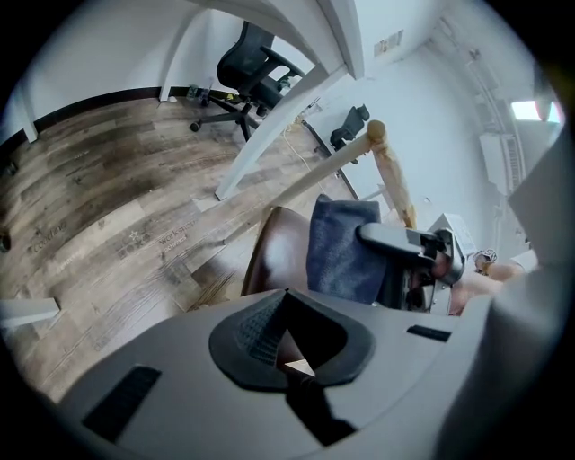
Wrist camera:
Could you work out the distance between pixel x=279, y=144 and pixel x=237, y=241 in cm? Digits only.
116.6
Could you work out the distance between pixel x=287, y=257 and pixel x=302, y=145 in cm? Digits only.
189.0
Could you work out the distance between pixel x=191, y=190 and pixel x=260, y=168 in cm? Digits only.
54.0
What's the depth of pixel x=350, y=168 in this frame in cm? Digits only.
236.5
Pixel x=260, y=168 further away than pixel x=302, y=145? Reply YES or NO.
NO
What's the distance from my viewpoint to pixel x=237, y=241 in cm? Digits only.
66.0
